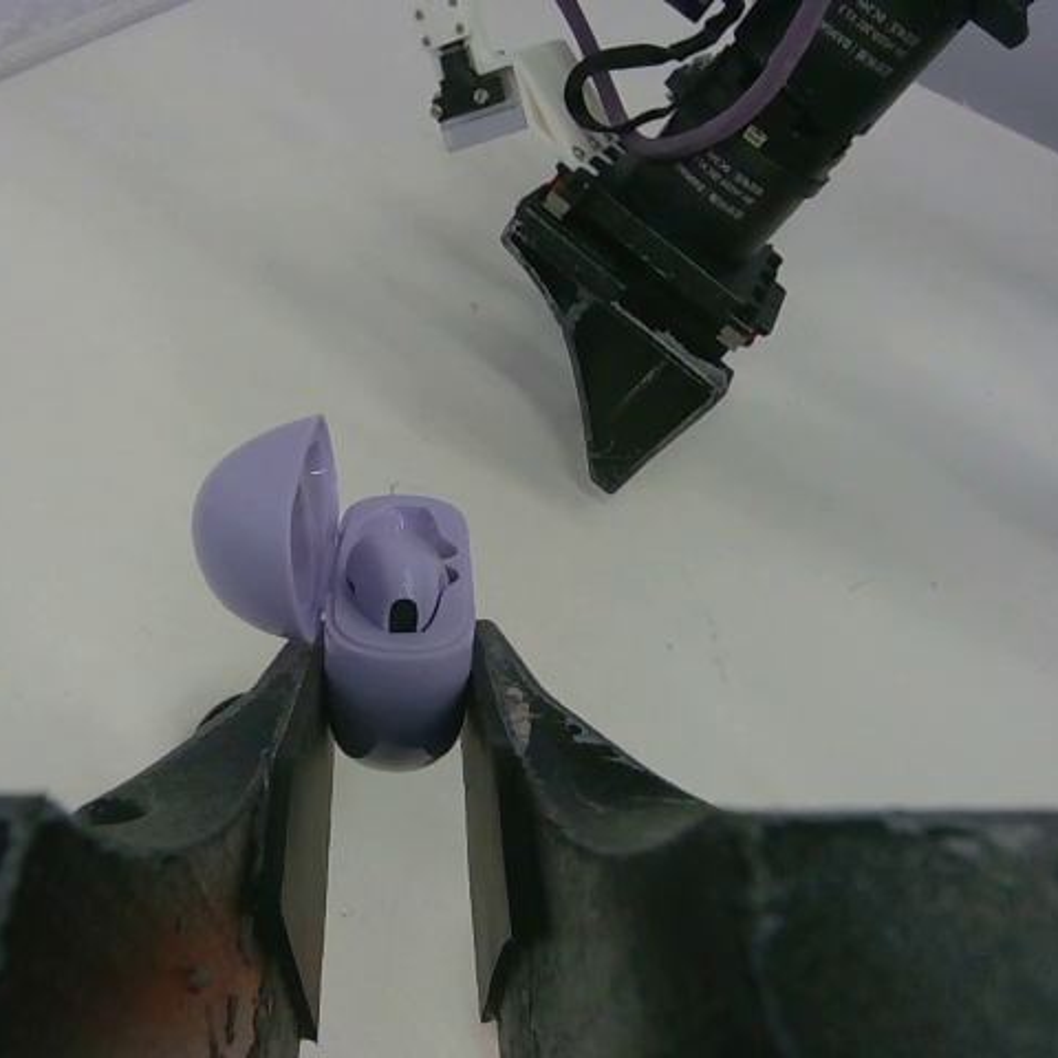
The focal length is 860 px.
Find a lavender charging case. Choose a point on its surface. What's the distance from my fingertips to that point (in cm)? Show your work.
Where the fingertips would meet: pixel (398, 638), depth ≈ 14.9 cm
Lavender charging case: pixel (378, 578), depth ≈ 11.2 cm
Forward = object depth - fingertip depth = 11.2 - 14.9 = -3.7 cm
Right of the fingertips ≈ -0.2 cm
Down from the fingertips ≈ -1.3 cm
Distance = sqrt(forward^2 + right^2 + down^2) = sqrt((-3.7)^2 + (-0.2)^2 + (-1.3)^2) = 3.9 cm
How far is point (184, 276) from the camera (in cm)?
45.2
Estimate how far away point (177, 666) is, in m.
0.340
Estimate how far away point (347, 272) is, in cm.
46.1
